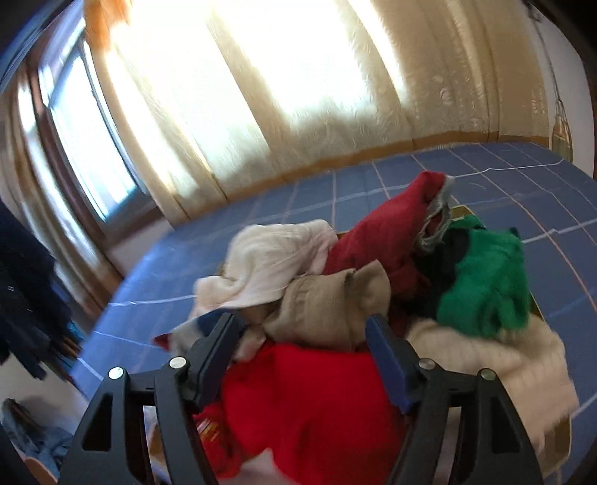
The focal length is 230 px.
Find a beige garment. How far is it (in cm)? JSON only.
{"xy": [332, 306], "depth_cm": 13.6}
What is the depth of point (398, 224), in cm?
15.1
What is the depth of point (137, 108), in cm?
39.5
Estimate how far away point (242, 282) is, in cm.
17.0
